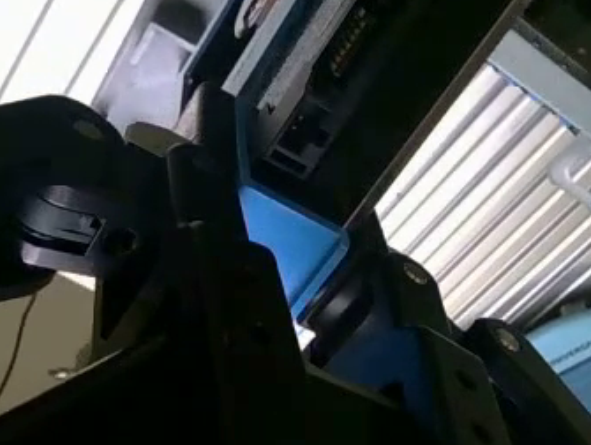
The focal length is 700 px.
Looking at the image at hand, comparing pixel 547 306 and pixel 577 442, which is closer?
pixel 577 442

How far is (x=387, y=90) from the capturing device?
0.129m

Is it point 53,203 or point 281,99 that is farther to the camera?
point 281,99

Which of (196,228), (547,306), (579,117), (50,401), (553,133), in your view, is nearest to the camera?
(50,401)

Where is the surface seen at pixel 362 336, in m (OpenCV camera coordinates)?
(0.011, 0.019, 0.116)

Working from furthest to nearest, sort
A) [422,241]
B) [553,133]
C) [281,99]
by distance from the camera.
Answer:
[422,241]
[553,133]
[281,99]

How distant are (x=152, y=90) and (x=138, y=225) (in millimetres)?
406

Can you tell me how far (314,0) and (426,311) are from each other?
0.216ft

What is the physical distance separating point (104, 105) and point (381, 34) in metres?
0.402

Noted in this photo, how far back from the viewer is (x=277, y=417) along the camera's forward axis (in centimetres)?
7.3

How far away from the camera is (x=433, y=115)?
0.130 m

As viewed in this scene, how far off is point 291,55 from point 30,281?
70mm

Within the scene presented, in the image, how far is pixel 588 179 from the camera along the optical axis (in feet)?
1.267

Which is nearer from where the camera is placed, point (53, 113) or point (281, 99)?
point (53, 113)

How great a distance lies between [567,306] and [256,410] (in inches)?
23.53

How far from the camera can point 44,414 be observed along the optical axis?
0.070 meters

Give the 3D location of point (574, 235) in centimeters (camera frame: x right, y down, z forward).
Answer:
(22.7, 1.0, 58.7)

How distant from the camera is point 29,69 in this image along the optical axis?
482 millimetres

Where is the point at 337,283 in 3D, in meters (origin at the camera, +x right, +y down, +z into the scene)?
(0.008, 0.011, 0.133)

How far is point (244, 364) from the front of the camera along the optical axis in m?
0.076

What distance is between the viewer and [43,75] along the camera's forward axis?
485mm

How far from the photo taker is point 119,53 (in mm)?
476
